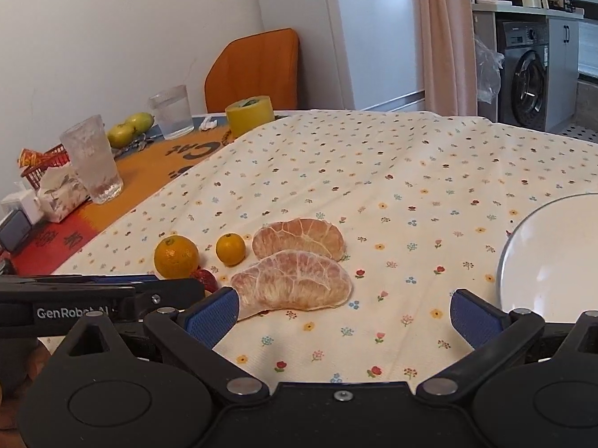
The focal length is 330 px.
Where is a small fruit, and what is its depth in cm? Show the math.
Position in the image: (230, 249)
Edge pixels: (223, 235), (239, 263)
Size in pixels = sqrt((239 - 223)^2 + (263 - 235)^2) = 32 px
Actual size: about 2.5 cm
Depth = focal length * actual size / size in pixels = 330 * 2.5 / 32 = 25.8 cm
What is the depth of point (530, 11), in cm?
127.6
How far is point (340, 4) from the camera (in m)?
0.823
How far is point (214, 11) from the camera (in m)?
1.070
